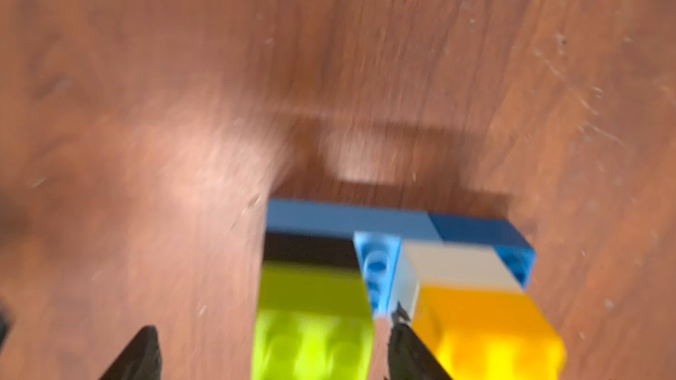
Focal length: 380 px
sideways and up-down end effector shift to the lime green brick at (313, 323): Right by 0.6 cm, then up by 0.7 cm
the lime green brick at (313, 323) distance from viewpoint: 9.4 cm
